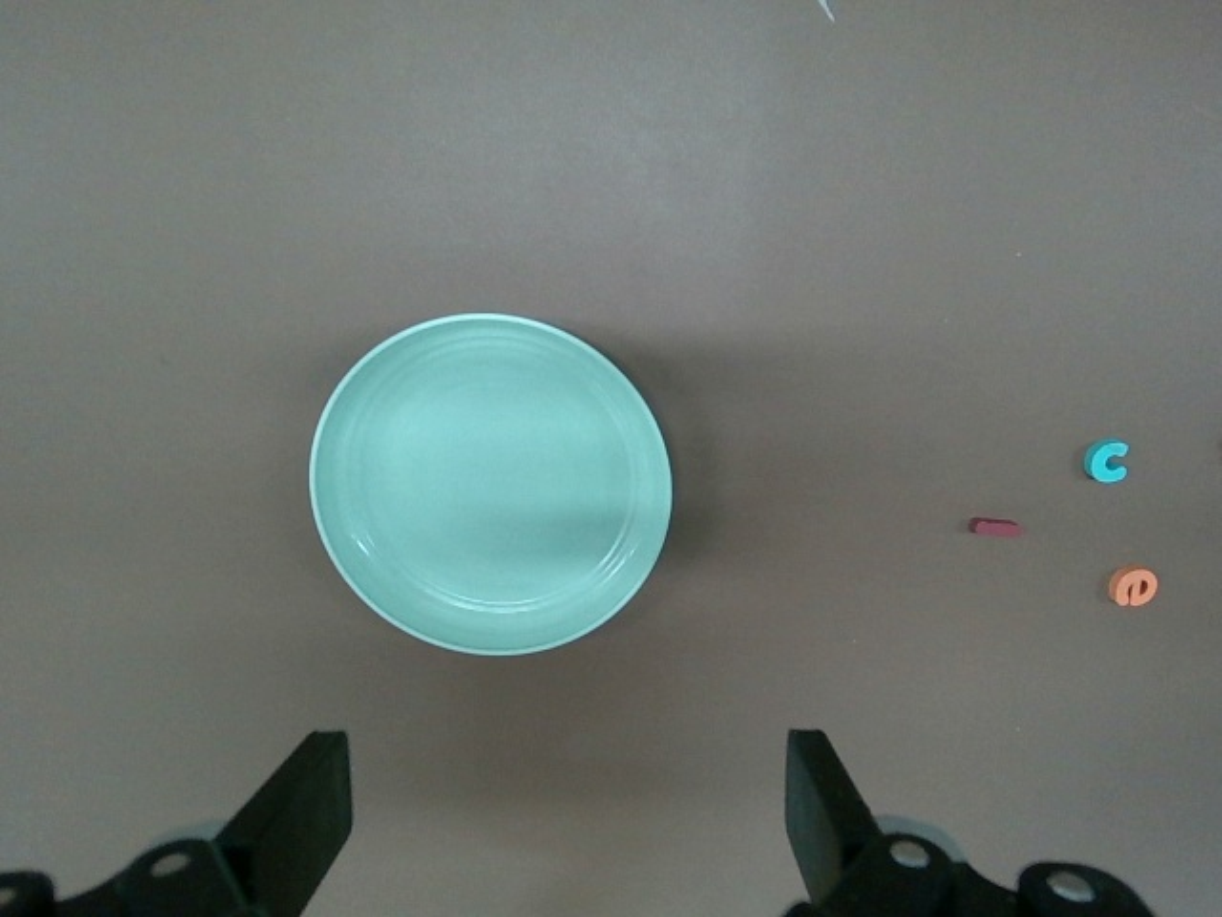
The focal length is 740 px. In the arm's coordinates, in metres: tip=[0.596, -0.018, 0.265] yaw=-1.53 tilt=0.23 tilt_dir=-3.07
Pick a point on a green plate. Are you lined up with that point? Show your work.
Green plate: at (489, 482)
Spot straight below the gripper: (593, 427)
Gap right in the picture ~ -0.060 m
Gap up in the picture ~ -0.032 m
Picture right, in the arm's axes = (cos(yaw), sin(yaw)) = (cos(-1.53), sin(-1.53)) = (0.041, -0.999)
Picture up, in the arm's axes = (-sin(yaw), cos(yaw)) = (0.999, 0.041)
Move = gap right * picture right + gap up * picture up = -0.060 * (0.041, -0.999) + (-0.032) * (0.999, 0.041) = (-0.034, 0.059) m
New position = tip + move = (0.596, -0.018) + (-0.034, 0.059) = (0.562, 0.041) m
Length of the move = sqrt((-0.034)**2 + 0.059**2) = 0.068 m
Lined up (within 0.02 m)? 0.068 >= 0.02, so no
